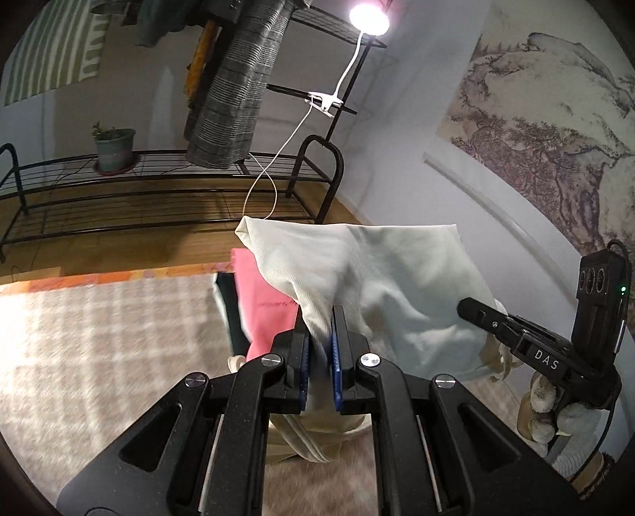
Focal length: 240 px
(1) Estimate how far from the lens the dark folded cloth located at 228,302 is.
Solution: 0.251 metres
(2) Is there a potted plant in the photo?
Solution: Yes, a small potted plant is visible on the left side of the rack.
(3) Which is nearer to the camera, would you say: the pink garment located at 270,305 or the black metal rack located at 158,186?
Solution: The pink garment
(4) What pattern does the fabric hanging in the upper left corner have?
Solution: It has green and white stripes.
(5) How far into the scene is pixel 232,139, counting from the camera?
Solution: 0.548 metres
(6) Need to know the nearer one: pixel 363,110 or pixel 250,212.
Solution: Pixel 250,212
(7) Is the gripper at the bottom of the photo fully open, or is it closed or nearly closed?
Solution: Closed or nearly closed.
